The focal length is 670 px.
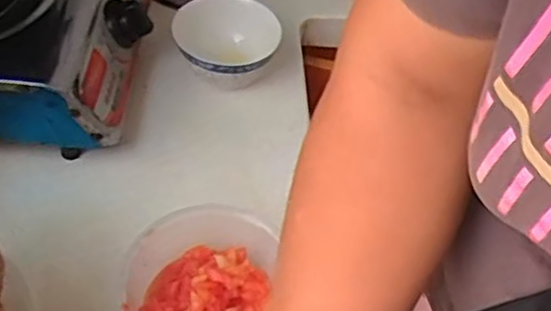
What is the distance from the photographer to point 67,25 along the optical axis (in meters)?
0.632

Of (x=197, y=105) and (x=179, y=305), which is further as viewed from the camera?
(x=197, y=105)

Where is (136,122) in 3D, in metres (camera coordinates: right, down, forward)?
(-0.143, -0.034, 0.683)

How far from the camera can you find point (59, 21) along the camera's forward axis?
0.626 m

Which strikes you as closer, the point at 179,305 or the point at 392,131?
the point at 392,131

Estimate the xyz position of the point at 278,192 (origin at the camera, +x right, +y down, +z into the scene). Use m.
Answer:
(0.003, 0.036, 0.636)

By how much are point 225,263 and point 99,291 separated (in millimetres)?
107

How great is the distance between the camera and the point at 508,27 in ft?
0.834

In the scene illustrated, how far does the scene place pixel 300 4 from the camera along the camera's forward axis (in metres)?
0.827

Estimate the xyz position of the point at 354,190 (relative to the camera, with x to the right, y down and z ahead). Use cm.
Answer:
(4.0, 1.7, 33.6)

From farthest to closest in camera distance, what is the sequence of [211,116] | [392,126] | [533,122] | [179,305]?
1. [211,116]
2. [179,305]
3. [392,126]
4. [533,122]

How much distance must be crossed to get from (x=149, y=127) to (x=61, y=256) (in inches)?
6.51

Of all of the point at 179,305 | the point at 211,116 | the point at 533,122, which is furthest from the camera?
the point at 211,116

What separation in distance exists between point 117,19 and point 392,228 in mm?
428

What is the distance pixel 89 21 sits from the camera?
65.5cm

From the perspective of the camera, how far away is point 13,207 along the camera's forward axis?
60.8 centimetres

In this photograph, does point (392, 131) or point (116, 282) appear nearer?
point (392, 131)

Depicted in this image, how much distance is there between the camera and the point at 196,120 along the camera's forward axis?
682 millimetres

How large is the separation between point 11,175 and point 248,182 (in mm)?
225

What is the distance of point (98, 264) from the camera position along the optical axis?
1.860 feet

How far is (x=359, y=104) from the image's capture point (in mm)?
329
